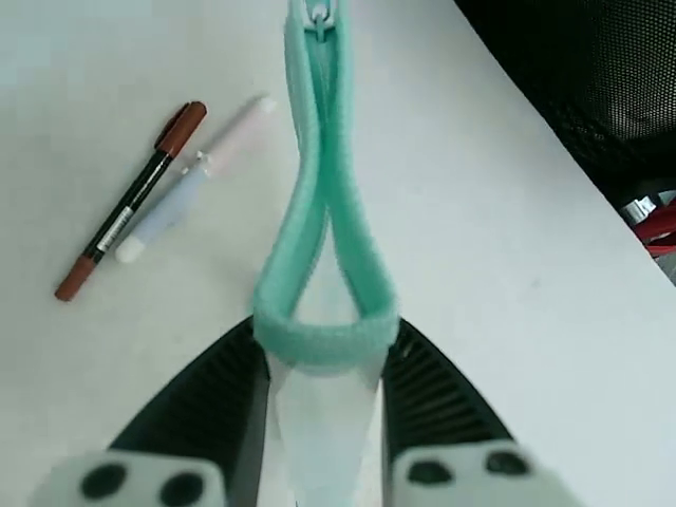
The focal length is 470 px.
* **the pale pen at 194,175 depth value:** 26.9 centimeters
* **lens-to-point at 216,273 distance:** 26.5 centimeters
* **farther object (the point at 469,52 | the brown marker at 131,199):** The point at 469,52
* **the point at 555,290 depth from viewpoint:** 33.6 centimeters
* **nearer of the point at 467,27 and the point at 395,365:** The point at 395,365
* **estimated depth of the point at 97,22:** 26.3 centimeters
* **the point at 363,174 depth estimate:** 30.2 centimeters
